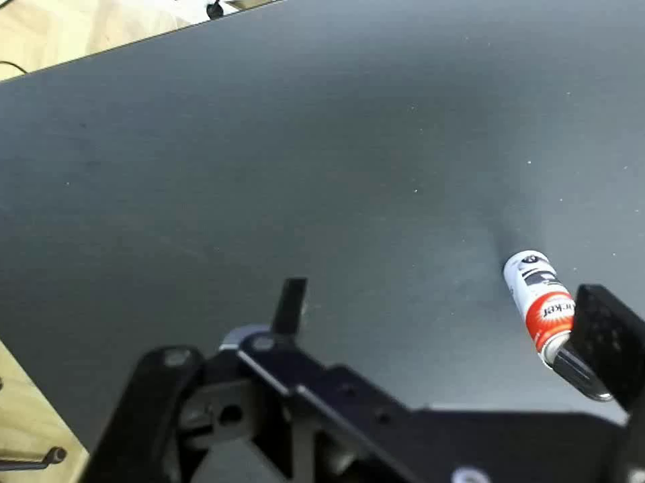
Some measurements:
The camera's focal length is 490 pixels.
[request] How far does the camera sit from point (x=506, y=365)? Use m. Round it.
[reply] Somewhere near 0.65m.
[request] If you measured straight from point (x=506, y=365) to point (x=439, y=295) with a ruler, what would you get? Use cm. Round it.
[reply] Around 16cm, point to point.
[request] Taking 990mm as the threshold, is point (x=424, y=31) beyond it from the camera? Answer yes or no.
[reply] No.
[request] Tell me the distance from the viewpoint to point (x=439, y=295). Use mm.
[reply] Approximately 602mm.
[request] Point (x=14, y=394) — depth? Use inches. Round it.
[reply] I'd estimate 76in.
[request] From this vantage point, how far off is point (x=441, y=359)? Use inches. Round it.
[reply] Roughly 26in.
